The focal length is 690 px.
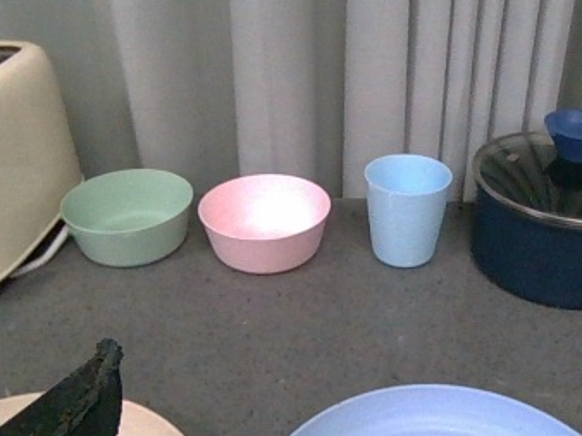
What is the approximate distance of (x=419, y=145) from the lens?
0.69m

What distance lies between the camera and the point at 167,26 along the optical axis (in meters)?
0.66

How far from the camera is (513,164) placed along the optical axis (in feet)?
1.92

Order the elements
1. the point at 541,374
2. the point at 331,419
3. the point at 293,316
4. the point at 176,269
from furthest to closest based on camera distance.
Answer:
the point at 176,269 → the point at 293,316 → the point at 541,374 → the point at 331,419

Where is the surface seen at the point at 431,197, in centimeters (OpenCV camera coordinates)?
(11.8, -1.7, 56.8)

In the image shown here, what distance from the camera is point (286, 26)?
0.64 m

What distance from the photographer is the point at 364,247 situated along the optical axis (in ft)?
2.12

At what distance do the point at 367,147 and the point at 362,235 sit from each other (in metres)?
0.10

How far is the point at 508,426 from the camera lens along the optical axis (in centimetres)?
42.6

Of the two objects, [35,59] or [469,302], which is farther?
[35,59]

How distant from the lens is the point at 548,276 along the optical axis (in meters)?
0.54

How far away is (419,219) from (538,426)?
0.21 metres

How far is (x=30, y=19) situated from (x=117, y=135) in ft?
0.47

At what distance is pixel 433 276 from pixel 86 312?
0.966 feet

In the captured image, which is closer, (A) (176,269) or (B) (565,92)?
(A) (176,269)

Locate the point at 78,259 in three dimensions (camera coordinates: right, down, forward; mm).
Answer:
(-194, 38, 644)

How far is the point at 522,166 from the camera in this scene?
585 millimetres

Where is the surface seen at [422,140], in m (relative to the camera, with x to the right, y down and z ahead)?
(0.134, -0.079, 0.689)

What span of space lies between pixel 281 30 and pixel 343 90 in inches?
3.90

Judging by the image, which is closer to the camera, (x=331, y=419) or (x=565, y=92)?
(x=331, y=419)

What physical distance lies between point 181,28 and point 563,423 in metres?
0.48

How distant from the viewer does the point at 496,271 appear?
0.58m

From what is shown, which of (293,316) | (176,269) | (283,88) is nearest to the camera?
(293,316)
